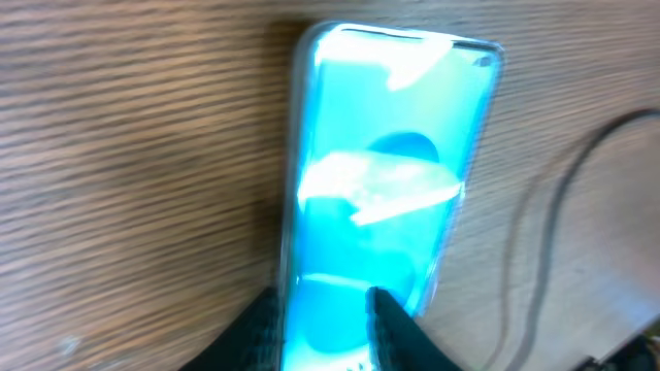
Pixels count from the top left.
The phone is to the right of the end effector, true?
Answer: yep
wrist view, how much up or down to line the jaws with the phone? A rough figure will do.
Answer: up by 2 inches
